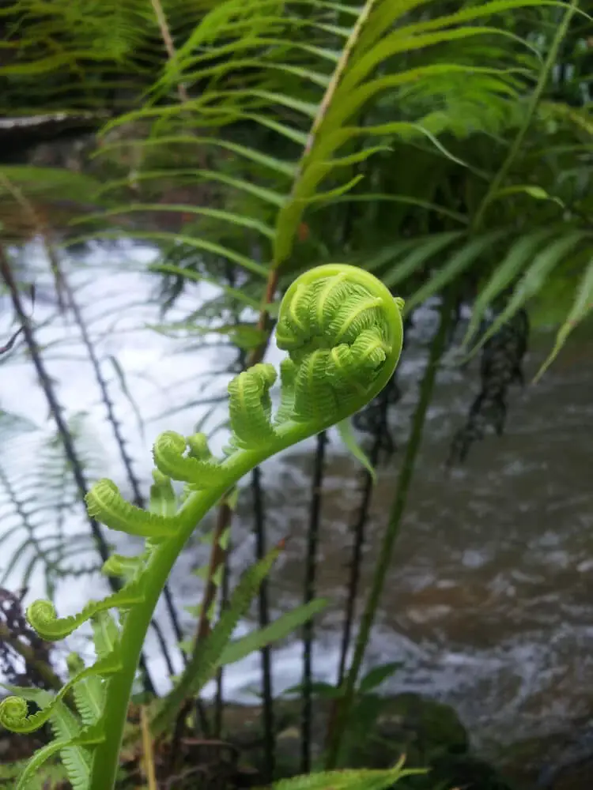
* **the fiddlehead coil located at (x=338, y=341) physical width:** 4 cm.
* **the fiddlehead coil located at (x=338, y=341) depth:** 29 cm.
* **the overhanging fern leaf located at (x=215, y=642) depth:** 44 cm.
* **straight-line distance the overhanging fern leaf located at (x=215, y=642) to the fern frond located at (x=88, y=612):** 15 cm.
